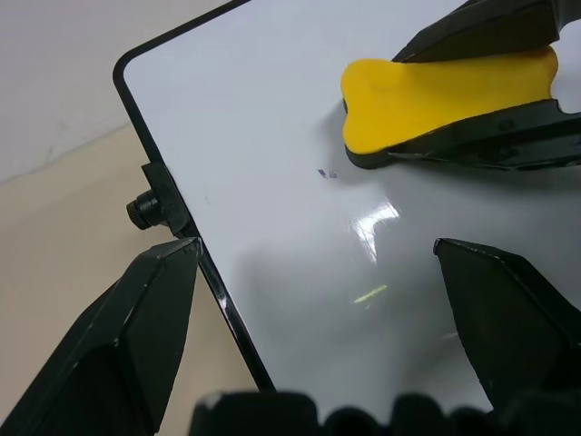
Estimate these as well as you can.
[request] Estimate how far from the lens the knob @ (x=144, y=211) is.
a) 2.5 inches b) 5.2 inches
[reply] b)
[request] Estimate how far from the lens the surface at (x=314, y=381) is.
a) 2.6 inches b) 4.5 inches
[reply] b)
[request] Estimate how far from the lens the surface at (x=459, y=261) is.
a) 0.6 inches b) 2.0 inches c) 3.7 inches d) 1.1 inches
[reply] c)
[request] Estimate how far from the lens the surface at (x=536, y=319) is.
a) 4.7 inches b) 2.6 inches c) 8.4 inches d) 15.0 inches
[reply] b)
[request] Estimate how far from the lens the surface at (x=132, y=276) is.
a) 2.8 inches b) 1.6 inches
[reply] a)
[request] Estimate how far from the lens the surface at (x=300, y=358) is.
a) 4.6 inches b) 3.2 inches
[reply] a)
